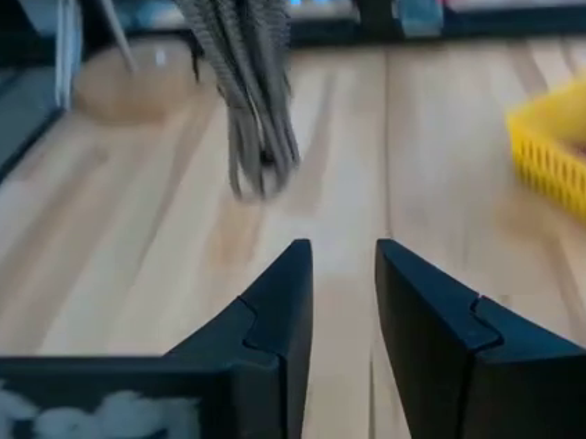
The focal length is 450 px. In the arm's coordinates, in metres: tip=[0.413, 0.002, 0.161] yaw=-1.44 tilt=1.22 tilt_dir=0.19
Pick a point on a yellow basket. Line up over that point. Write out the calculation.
Yellow basket: pixel (554, 125)
Where the gripper would land: below the picture
Error right in the picture: about 0.167 m
Error up in the picture: about 0.236 m
Picture right, in the arm's axes = (cos(yaw), sin(yaw)) = (cos(-1.44), sin(-1.44)) = (0.130, -0.991)
Picture up, in the arm's axes = (-sin(yaw), cos(yaw)) = (0.991, 0.130)
Move = error right * picture right + error up * picture up = 0.167 * (0.130, -0.991) + 0.236 * (0.991, 0.130) = (0.256, -0.135) m
Goal = tip + move = (0.413, 0.002) + (0.256, -0.135) = (0.669, -0.133) m
Length of the move = sqrt(0.256^2 + (-0.135)^2) = 0.289 m
Lined up to begin with (within 0.02 m)? 0.289 >= 0.02, so no
